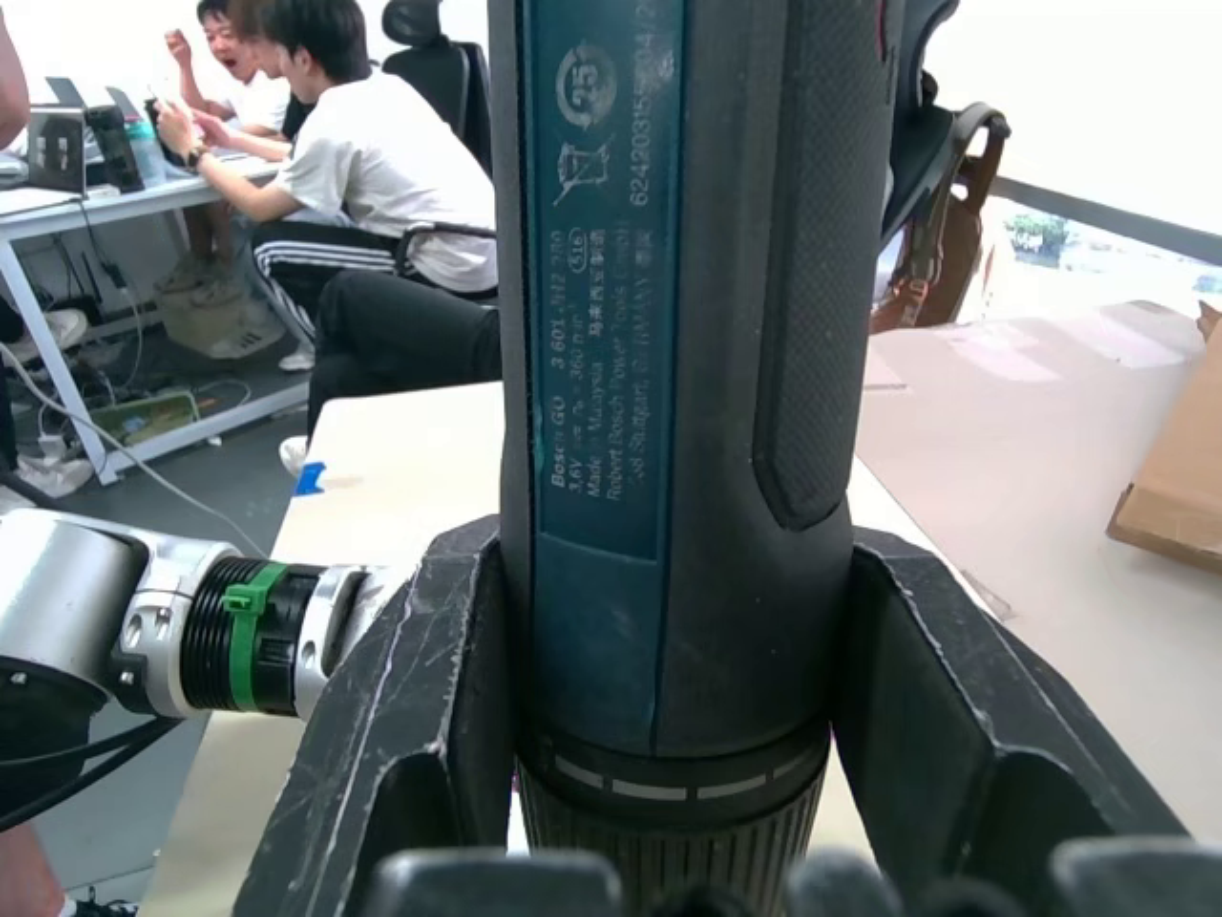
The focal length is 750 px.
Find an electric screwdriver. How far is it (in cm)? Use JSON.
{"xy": [694, 190], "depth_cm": 5.8}
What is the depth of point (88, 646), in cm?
26.3
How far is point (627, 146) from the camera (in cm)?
5.9
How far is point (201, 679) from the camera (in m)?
0.270
